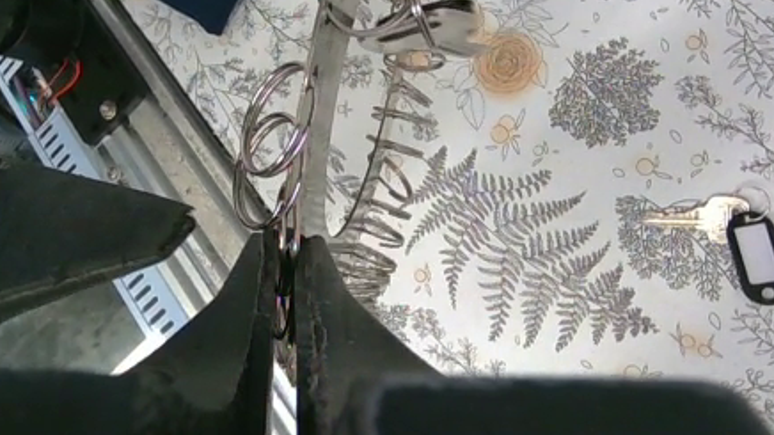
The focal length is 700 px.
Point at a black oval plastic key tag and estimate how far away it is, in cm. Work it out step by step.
Position in the image: (757, 254)
Edges: (744, 214), (772, 303)
Apparent size = √((772 − 744)² + (303 − 214)²) = 93 px
Physical size ≈ 4.7 cm
Distance = focal length × physical size ÷ apparent size = 700 × 4.7 ÷ 93 = 35.4 cm
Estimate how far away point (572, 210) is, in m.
0.40
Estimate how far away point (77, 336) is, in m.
0.55
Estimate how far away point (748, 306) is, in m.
0.36
